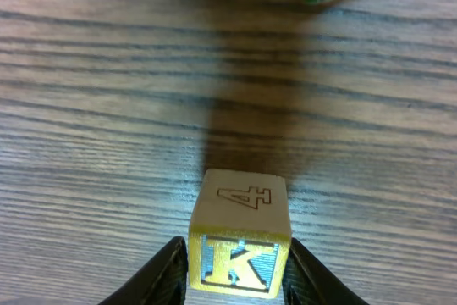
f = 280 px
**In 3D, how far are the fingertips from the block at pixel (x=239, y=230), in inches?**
About 0.8 in

